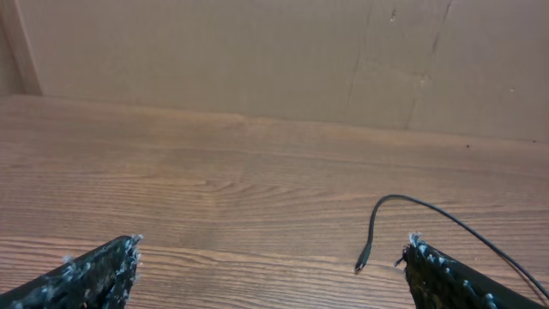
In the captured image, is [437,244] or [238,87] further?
[238,87]

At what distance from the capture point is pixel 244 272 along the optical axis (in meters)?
0.28

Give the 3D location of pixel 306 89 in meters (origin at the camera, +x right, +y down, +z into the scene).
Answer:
(0.067, -0.140, 0.594)

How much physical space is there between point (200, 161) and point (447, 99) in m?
0.53

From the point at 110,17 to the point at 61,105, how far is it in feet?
0.69

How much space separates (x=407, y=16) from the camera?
0.52 meters

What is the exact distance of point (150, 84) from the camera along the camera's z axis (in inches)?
23.36

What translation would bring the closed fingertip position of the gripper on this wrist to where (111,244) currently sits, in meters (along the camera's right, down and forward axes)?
(-0.049, -0.007, -0.012)

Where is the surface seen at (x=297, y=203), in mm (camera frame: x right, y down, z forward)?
(29, 65, 374)

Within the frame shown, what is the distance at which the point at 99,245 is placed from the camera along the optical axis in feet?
0.94

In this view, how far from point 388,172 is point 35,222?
48.1 cm

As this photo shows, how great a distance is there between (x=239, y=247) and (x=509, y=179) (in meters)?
0.48

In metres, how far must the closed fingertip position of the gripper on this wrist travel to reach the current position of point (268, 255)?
0.21

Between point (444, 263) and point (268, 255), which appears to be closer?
point (444, 263)

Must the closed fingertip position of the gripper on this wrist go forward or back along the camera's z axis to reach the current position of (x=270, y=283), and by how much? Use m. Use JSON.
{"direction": "forward", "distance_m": 0.173}

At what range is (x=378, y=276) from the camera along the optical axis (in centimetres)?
28.6

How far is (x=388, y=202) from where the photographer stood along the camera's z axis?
1.285ft

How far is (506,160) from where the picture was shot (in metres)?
0.54

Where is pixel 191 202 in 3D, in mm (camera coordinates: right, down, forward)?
(-107, 61, 357)

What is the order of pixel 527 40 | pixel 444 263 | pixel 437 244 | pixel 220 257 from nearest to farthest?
pixel 444 263 → pixel 220 257 → pixel 437 244 → pixel 527 40

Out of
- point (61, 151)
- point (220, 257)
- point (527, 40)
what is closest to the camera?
point (220, 257)

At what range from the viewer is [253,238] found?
31.6 centimetres

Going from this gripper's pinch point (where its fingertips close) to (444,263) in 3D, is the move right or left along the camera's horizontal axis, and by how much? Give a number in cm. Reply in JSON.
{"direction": "right", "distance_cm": 4.8}

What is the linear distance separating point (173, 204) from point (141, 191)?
52 millimetres

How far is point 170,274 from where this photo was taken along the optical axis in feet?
0.88

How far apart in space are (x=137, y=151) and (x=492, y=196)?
0.57m

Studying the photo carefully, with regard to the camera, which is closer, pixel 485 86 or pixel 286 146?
pixel 286 146
